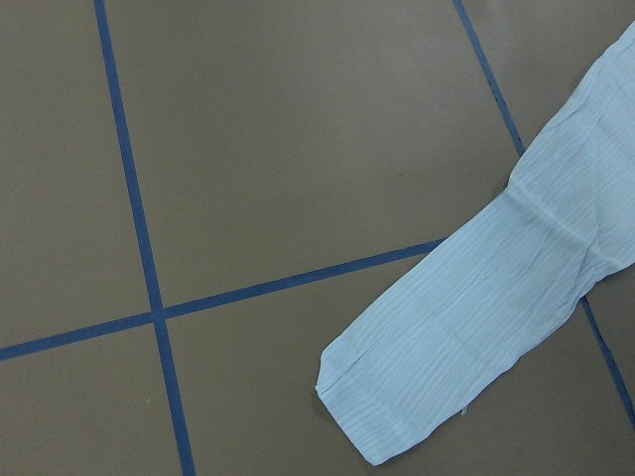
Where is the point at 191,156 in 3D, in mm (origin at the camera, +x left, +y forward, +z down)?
(123, 452, -83)

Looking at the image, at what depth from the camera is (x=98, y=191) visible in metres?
0.429

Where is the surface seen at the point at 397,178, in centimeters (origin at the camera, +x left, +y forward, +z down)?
(-8.2, 47.5, -6.4)

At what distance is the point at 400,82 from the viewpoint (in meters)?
0.510

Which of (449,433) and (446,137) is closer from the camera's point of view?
(449,433)

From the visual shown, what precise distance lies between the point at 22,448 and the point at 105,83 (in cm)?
33.8

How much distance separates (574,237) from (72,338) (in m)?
0.490

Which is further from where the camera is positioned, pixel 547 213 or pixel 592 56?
pixel 592 56

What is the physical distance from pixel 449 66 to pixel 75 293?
0.452 meters

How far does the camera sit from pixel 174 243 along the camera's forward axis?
1.395ft

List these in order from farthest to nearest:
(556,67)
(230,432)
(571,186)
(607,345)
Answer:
(556,67)
(571,186)
(607,345)
(230,432)

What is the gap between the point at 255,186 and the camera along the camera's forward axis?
0.452 meters

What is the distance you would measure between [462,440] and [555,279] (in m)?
0.185

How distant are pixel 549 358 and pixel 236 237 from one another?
1.049ft

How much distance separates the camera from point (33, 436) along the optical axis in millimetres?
366

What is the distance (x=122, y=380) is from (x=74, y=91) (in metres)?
0.283

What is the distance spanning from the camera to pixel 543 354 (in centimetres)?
44.1

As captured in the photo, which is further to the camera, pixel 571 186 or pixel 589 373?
pixel 571 186

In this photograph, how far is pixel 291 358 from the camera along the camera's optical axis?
0.410 meters

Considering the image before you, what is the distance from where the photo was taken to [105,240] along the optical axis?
418 millimetres

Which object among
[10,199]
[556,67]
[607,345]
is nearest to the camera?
[10,199]

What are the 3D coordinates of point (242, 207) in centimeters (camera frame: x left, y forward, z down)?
(7.3, 44.4, -3.2)

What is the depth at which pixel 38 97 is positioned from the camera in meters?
0.448
